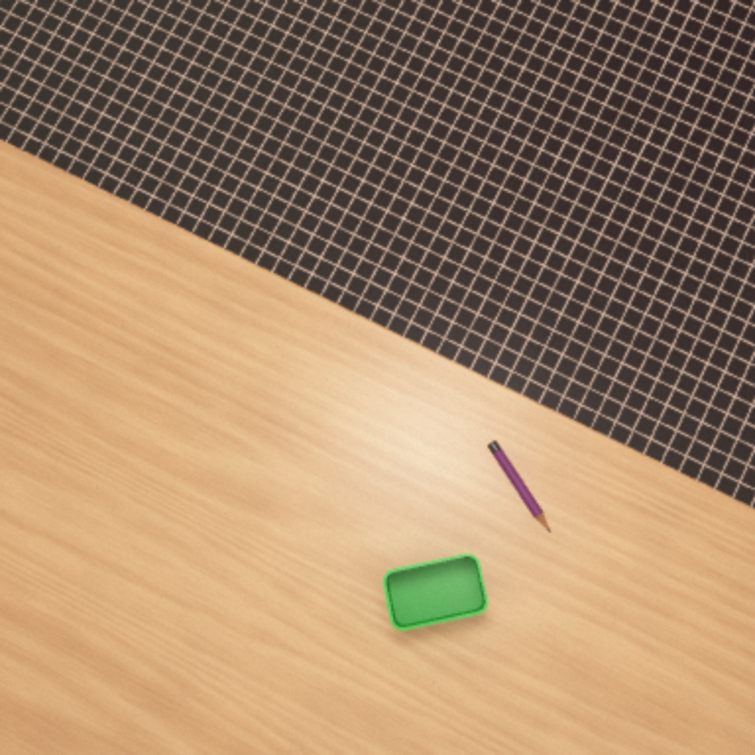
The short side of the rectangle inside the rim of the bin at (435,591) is 43 mm.
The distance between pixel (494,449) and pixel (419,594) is 135 mm.
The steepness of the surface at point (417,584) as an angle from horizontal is 0°.
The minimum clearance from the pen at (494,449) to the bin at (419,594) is 59 mm.
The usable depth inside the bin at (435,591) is 41 mm.
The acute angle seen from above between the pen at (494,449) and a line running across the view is 58°.
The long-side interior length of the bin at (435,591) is 73 mm.
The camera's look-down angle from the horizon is 78°.
